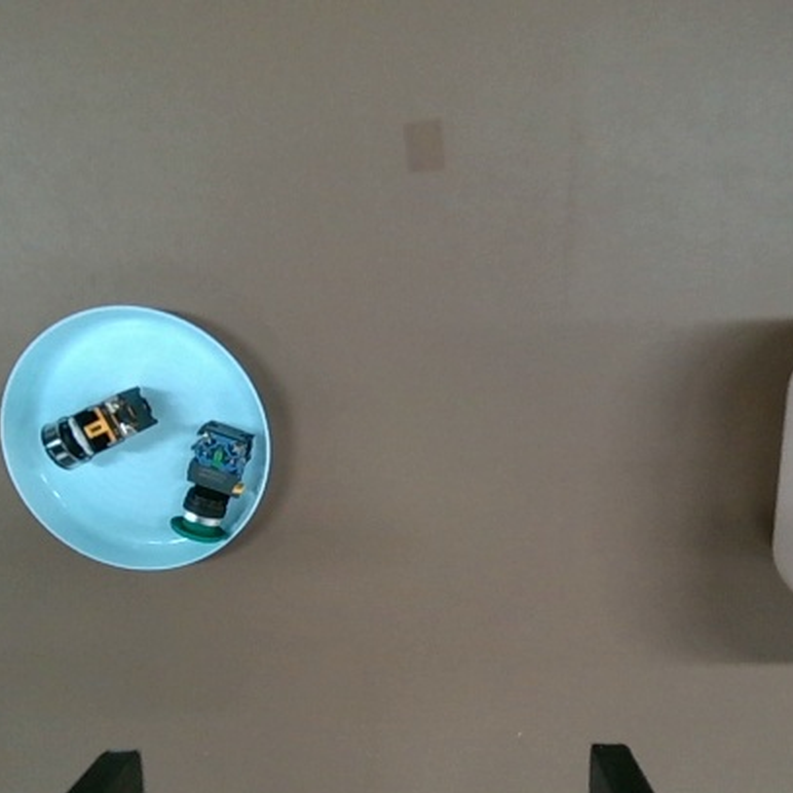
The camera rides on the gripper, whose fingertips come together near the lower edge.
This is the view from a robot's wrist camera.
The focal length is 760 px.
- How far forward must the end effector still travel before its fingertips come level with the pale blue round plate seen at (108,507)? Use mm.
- 380 mm
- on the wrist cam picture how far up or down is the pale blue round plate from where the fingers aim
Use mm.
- Up 6 mm
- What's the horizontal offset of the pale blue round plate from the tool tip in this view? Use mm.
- Left 214 mm
